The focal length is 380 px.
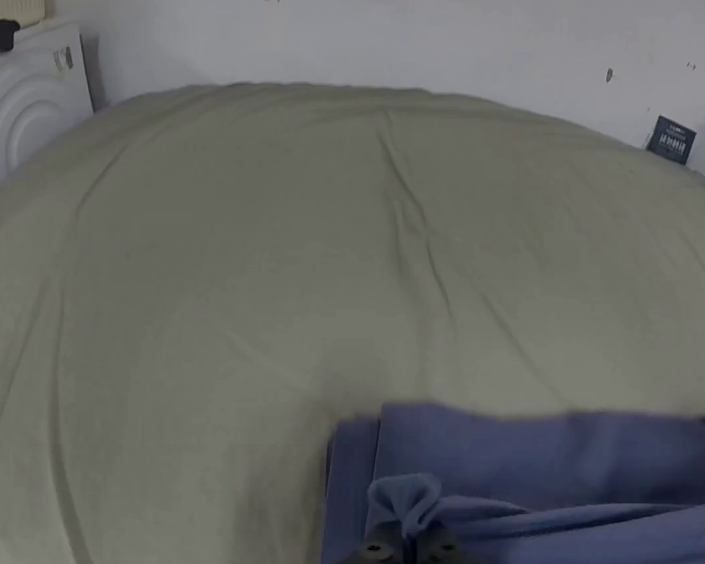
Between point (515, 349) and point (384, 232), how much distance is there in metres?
0.170

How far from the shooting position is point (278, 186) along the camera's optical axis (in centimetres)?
44.0

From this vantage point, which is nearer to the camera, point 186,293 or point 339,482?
point 339,482

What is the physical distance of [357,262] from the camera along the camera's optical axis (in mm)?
330

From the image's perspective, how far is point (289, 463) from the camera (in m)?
0.194

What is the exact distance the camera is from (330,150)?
526 mm

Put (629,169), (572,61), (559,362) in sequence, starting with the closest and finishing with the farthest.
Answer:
(559,362) → (629,169) → (572,61)

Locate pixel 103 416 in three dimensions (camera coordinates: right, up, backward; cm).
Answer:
(-17.5, -8.1, -21.5)

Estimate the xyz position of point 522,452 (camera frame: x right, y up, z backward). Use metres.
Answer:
(0.098, -0.097, -0.187)

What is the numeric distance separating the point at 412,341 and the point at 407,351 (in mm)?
10

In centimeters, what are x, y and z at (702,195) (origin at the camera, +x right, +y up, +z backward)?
(82.7, 27.0, -64.1)

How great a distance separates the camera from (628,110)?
0.917 metres

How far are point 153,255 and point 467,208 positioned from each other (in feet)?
1.094

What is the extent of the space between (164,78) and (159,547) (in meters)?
1.333

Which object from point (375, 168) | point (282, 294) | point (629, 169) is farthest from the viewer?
point (629, 169)

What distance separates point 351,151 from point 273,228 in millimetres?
214

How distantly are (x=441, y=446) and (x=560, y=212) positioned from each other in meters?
0.373

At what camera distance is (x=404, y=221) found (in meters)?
0.383

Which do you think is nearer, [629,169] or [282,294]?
[282,294]

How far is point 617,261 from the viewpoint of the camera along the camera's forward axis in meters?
0.360

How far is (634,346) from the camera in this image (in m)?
0.264

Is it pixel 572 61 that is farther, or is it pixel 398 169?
pixel 572 61

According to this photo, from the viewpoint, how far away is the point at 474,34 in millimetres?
896
